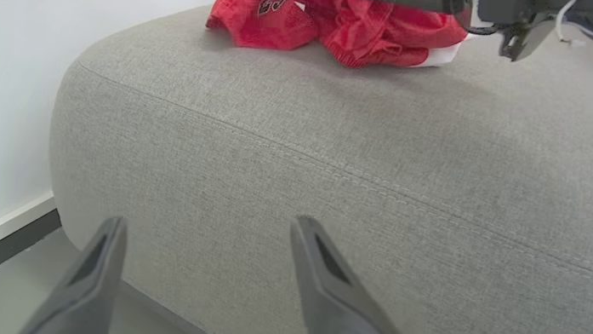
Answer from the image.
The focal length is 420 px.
Q1. What's the z-distance of the surface at (x=150, y=281) from the camera, in centimetres? Just the number.
A1. 39.9

Q2. What's the z-distance of the surface at (x=380, y=271) from the camera, in centimetres? Just the number.
A2. 29.9

Q3. What's the z-distance of the surface at (x=144, y=170) from the camera, in centimetres? Just the number.
A3. 35.1

Q4. What's the z-distance of the surface at (x=2, y=56) from the camera, in centimetres? Just the number.
A4. 43.9

Q5. What's the z-distance of the surface at (x=172, y=248) from the camera, in centimetres? Just the number.
A5. 36.5

Q6. What's the z-distance of the surface at (x=447, y=268) from the camera, in centimetres? Just the number.
A6. 29.0

